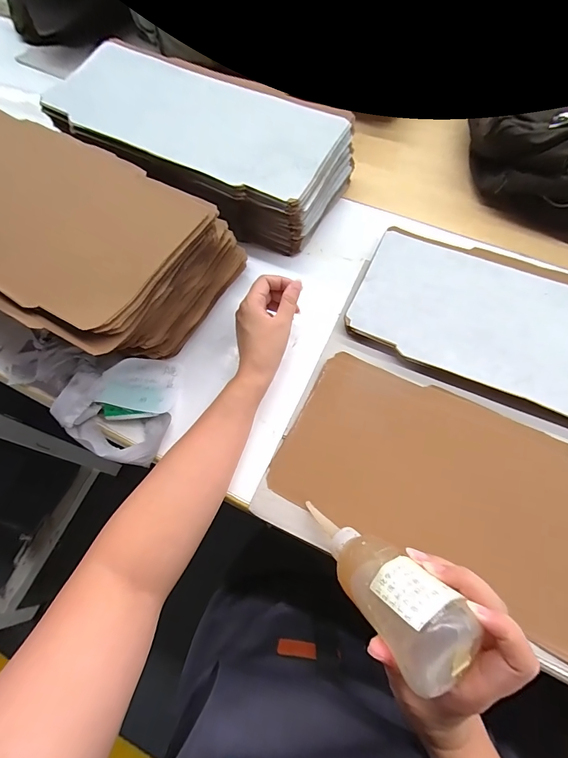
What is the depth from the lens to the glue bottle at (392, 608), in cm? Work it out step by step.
Opposite edges: (308, 501), (441, 696)
Physical size across the line of sight ≈ 19.0 cm
Size in pixels = √((441 - 308)² + (696 - 501)²) = 236 px
Focal length ≈ 360 px
Distance = focal length · physical size / size in pixels = 360 · 19.0 / 236 = 29.0 cm
